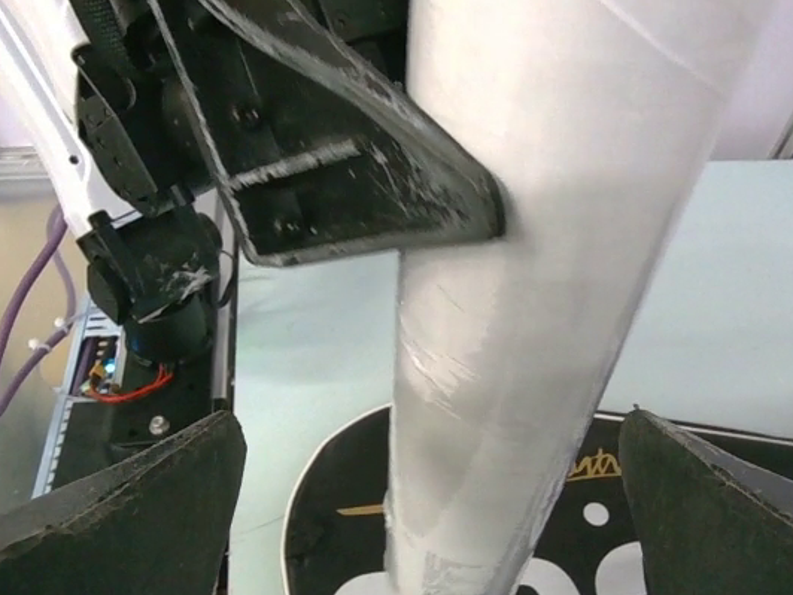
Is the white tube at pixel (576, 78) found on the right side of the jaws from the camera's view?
yep

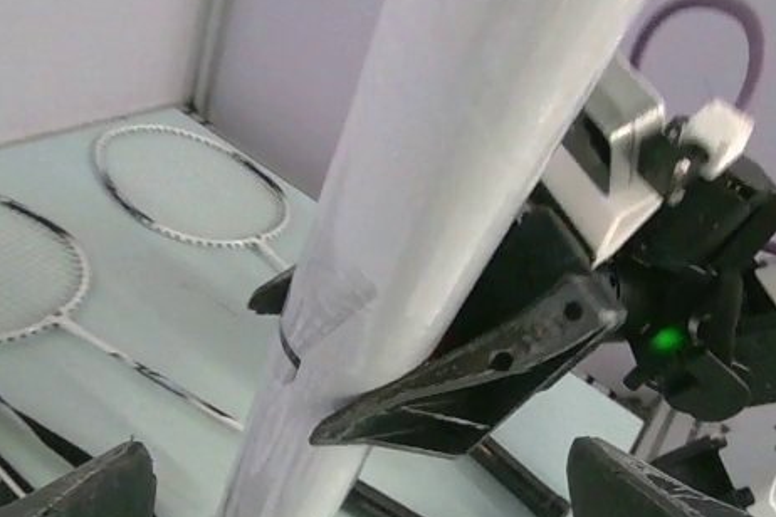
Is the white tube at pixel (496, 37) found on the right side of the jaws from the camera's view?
yep

